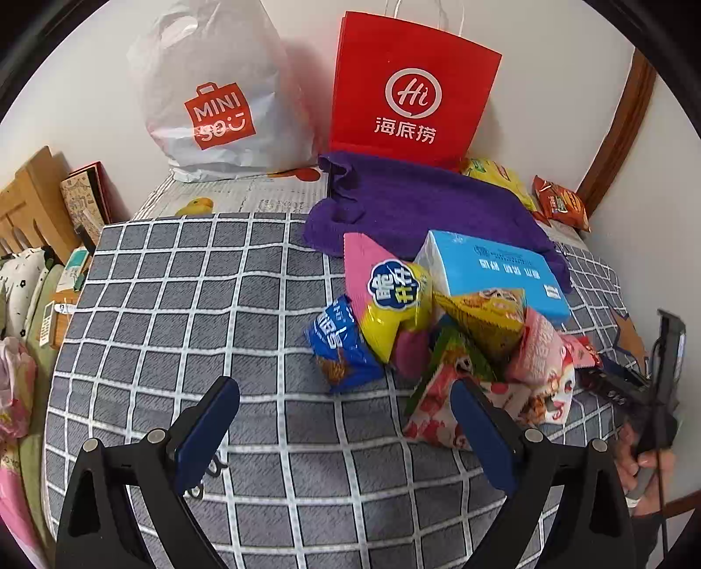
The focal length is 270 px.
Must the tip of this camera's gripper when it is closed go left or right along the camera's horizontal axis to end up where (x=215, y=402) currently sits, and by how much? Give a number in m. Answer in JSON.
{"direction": "left", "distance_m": 0.046}

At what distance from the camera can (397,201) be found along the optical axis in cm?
35.7

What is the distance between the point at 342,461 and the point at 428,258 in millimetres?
186

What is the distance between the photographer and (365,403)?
190 mm

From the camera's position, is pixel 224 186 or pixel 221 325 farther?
pixel 224 186

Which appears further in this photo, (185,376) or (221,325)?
(221,325)

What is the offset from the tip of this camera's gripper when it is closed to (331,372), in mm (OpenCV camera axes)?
(-9, 14, 56)

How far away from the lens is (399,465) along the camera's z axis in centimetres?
16.0

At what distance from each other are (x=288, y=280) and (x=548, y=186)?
62.2cm

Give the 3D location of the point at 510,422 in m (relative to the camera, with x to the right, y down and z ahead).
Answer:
(0.056, 0.040, 0.072)

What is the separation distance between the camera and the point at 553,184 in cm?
46.8

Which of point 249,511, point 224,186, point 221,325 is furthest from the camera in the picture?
point 224,186

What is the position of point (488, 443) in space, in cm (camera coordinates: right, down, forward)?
(4.8, 4.7, 7.3)

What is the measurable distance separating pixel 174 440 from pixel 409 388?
0.572ft

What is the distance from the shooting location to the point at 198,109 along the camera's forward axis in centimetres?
25.5

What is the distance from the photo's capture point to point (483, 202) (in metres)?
0.397

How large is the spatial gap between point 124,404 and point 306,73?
0.516 meters

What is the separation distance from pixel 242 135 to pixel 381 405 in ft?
1.202

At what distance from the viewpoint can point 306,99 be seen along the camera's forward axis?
1.200ft

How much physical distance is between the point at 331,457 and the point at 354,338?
0.084 m

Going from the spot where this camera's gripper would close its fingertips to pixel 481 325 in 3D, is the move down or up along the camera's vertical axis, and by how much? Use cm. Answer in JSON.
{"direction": "up", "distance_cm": 2.0}

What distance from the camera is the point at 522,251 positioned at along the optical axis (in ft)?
0.785

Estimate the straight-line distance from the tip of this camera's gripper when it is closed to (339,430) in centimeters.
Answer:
7.0

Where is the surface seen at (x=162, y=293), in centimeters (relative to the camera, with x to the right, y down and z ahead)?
(-17.9, -1.0, 22.1)

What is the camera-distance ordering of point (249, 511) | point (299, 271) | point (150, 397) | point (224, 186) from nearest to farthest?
point (249, 511), point (150, 397), point (299, 271), point (224, 186)

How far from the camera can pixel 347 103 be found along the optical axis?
1.022 feet
